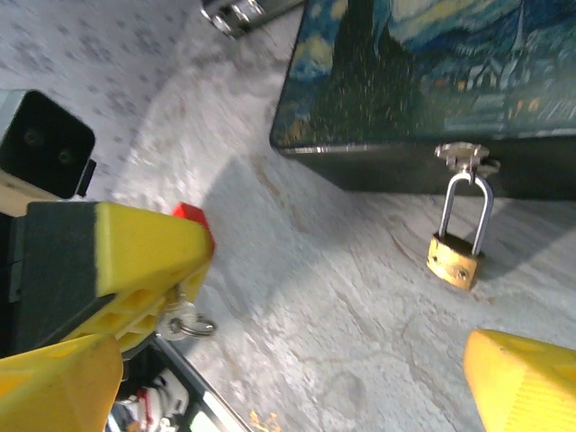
Looking from the camera, where would a wedge on the padlock at (452, 259) stop it from drifting sideways into the key at (184, 317), right or left? -> Left
In a left-right mirrored copy of the photo, which side of the padlock at (452, 259) is the key at (184, 317) on, right or left? -> Right
Using a camera frame where z increases straight out from the lens, is the z value of the key at (184, 317) smaller than that of the padlock at (452, 259)? -> Yes
